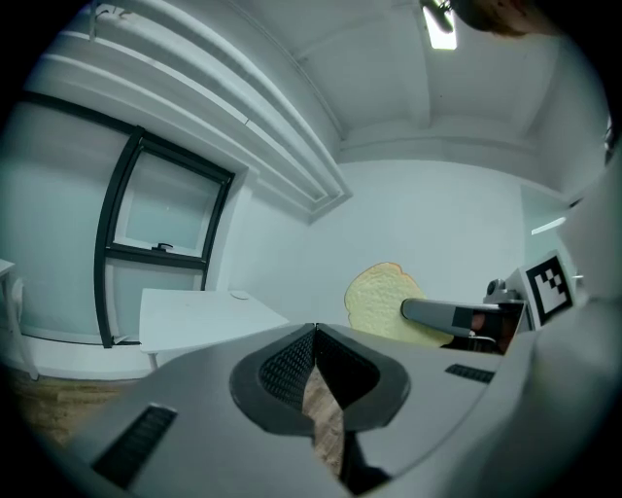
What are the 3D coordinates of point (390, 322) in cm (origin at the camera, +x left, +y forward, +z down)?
(-9.2, 15.1, 8.6)

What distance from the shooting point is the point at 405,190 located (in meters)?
1.231

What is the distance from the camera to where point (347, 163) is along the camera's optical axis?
1677 millimetres

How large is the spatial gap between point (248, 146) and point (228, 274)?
107.9cm

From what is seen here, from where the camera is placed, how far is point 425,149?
3.794 feet

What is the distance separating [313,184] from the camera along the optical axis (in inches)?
61.90

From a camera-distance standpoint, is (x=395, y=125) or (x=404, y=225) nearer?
(x=404, y=225)

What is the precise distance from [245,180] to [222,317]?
1007 mm

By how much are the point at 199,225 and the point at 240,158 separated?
0.680 m

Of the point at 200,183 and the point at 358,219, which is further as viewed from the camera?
the point at 358,219

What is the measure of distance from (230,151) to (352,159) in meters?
1.407

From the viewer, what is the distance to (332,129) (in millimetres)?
1659

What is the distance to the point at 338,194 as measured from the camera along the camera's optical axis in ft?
5.447

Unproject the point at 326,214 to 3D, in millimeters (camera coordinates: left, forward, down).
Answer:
(-162, 1708, -417)

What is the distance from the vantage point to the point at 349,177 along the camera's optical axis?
1622mm

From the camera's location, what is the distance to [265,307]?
104.0cm

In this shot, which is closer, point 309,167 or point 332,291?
point 309,167

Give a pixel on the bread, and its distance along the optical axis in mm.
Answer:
(378, 297), 166 mm
